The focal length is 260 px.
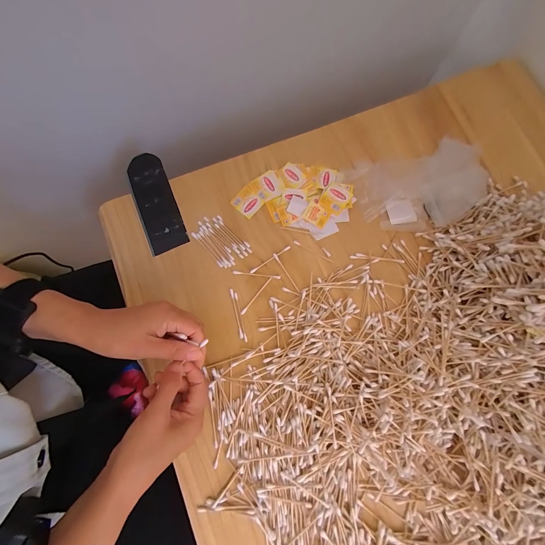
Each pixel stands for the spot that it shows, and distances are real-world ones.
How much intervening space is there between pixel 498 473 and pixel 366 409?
164 millimetres

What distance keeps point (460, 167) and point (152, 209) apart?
0.492 m

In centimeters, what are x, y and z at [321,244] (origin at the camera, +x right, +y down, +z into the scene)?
(7.7, -4.4, 40.6)

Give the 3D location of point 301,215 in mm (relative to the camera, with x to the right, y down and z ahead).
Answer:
(45, -88, 406)

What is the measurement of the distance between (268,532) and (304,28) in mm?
720

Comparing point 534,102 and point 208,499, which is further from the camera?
point 534,102

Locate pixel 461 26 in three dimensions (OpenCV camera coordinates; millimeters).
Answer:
(409, -532, 564)

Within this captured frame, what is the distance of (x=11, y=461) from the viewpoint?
191 mm

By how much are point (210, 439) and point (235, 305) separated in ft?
0.587

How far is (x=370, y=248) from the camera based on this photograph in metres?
0.401

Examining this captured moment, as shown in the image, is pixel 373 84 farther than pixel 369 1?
Yes

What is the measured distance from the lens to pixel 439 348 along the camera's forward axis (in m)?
0.342

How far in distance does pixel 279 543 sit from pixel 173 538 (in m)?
0.154

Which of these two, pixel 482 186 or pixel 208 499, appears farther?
pixel 482 186

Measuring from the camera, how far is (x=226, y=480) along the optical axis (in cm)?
33.6

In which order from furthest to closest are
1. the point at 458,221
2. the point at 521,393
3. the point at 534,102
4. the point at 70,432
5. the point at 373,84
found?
the point at 373,84 → the point at 534,102 → the point at 458,221 → the point at 521,393 → the point at 70,432

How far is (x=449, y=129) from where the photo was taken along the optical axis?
46.9 cm

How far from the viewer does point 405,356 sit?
13.91 inches

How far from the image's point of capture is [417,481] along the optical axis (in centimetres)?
32.5

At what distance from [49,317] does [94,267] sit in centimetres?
21.5

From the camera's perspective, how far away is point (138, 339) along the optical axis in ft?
0.841

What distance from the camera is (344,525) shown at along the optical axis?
0.329m

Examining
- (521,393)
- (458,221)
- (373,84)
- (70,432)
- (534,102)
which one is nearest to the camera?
(70,432)
